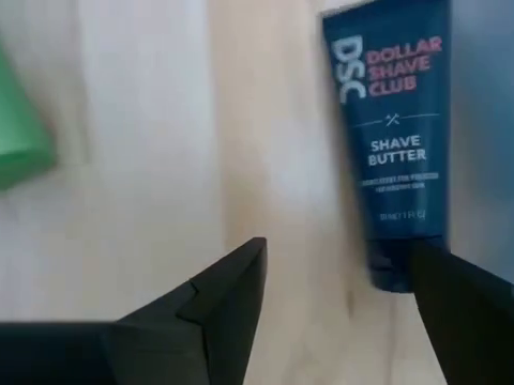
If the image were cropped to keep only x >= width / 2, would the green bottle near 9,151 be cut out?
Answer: yes
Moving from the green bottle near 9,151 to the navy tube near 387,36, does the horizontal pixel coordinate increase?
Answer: yes
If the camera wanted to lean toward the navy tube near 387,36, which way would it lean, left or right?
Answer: right
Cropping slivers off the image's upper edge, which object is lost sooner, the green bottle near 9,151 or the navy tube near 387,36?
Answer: the navy tube
